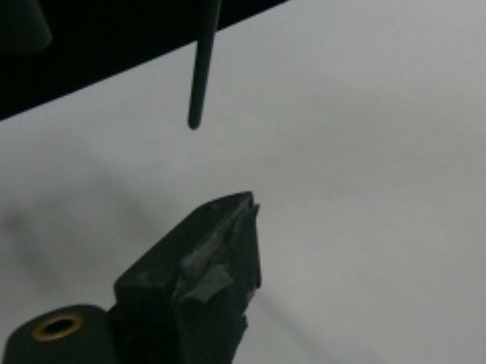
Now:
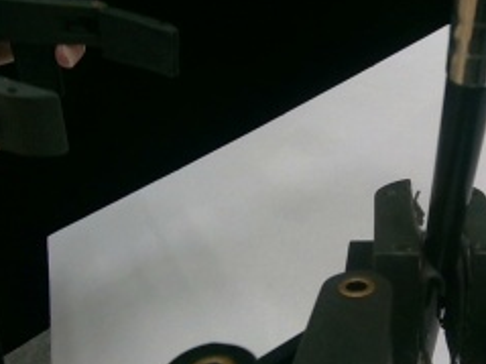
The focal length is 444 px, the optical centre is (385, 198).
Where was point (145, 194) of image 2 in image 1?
[36, 116]
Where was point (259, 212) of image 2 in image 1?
[166, 131]
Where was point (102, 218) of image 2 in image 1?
out of view
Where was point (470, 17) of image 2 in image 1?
moved
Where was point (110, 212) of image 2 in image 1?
out of view
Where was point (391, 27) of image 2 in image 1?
out of view
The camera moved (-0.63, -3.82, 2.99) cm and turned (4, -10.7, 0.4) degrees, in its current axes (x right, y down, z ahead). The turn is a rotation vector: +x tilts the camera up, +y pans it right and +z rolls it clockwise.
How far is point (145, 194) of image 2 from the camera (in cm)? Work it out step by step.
In image 1: (36, 116)
Lens distortion: small
Without the rotation = (36, 116) rotated by (-4, 10.7, -0.4) degrees = (156, 157)
Disparity in y = 157 − 194 = -37 px
Pixels from centre = 157 − 198 = -41 px
Depth = (focal length × move down − pixels from centre × move ahead) / disparity = (444 × (-3.82) − (-41) × 2.99) / (-37) = (-1696.08 − (-122.59)) / (-37) = -1573.49 / (-37) = 42.5 cm
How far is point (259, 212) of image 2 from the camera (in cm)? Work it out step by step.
In image 1: (166, 131)
Lens distortion: small
Without the rotation = (166, 131) rotated by (-4, 10.7, -0.4) degrees = (262, 167)
Disparity in y = 167 − 212 = -45 px
Pixels from centre = 167 − 198 = -31 px
Depth = (focal length × move down − pixels from centre × move ahead) / disparity = (444 × (-3.82) − (-31) × 2.99) / (-45) = (-1696.08 − (-92.69)) / (-45) = -1603.39 / (-45) = 35.6 cm
